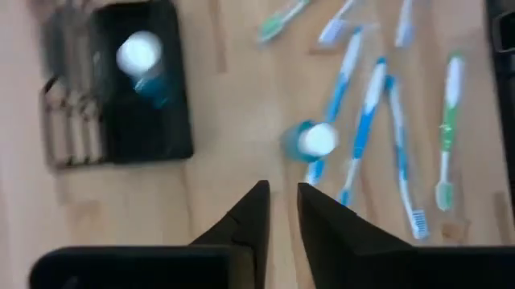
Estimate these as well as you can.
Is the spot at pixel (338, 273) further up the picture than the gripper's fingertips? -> no
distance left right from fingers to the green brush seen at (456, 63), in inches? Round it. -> right by 9in
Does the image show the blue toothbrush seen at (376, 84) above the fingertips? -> yes
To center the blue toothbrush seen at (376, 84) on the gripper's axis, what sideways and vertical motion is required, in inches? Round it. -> right by 5in; up by 1in
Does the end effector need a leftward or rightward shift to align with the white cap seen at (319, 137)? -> right
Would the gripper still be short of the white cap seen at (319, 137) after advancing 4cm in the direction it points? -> yes
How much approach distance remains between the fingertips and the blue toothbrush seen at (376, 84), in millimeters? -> 198mm
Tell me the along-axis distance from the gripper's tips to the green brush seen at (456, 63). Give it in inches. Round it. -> 9in
